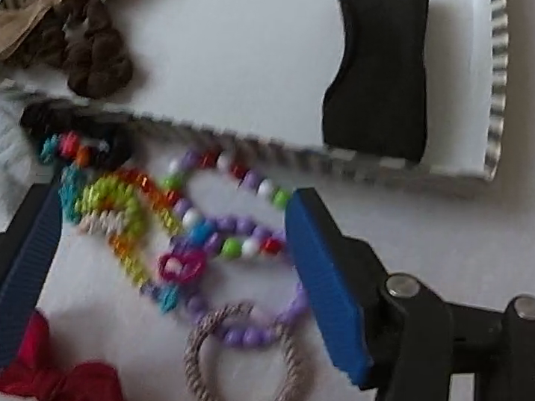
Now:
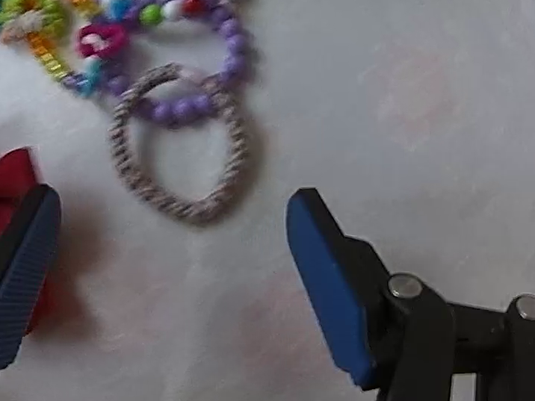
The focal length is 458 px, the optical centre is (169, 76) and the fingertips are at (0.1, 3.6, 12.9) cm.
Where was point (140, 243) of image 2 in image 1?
out of view
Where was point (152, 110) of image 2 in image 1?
[223, 334]
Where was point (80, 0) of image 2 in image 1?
[161, 209]
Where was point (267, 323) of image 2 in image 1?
out of view
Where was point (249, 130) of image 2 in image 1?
[304, 359]
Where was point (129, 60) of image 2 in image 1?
[205, 277]
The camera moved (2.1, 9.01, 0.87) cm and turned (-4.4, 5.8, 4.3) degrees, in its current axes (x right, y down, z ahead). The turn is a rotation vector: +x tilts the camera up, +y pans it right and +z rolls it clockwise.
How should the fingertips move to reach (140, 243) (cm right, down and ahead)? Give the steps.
Same point in image 1: out of view, so can't triangulate
Estimated depth ~ 17.2 cm
Right of the camera ~ -1.2 cm
Down from the camera ~ 6.6 cm
Offset = (right, down, depth) - fingertips = (-1.2, 6.6, 17.2) - (0.1, 3.6, 12.9) = (-1.3, 3.0, 4.3) cm
Between the fingers? no
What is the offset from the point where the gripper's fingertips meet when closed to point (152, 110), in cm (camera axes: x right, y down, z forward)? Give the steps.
Same point in image 1: (223, 334)
Lens distortion: too large to triangulate
Estimated depth ~ 18.9 cm
Right of the camera = (x - centre x) * depth / focal length = (152 - 169) * 18.9 / 458 = -0.7 cm
Down from the camera = (y - centre y) * depth / focal length = (110 - 76) * 18.9 / 458 = 1.4 cm
Offset = (right, down, depth) - fingertips = (-0.7, 1.4, 18.9) - (0.1, 3.6, 12.9) = (-0.8, -2.2, 6.0) cm
Between the fingers? no
